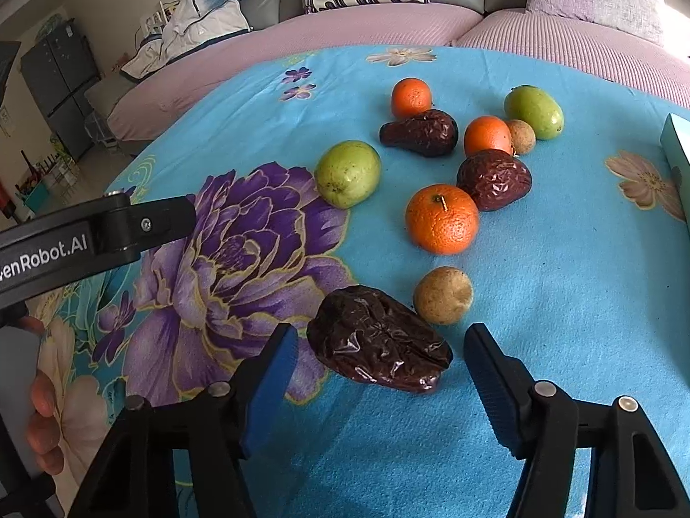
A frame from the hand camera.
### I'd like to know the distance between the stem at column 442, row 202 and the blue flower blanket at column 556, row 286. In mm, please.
about 68 millimetres

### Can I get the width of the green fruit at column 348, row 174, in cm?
about 4.2 centimetres

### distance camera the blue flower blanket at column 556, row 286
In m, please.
about 0.128 metres

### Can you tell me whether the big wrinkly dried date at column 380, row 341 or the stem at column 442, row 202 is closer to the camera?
the big wrinkly dried date

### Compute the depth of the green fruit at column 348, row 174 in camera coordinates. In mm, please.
about 165 millimetres

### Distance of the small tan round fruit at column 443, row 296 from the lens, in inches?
about 4.7 inches

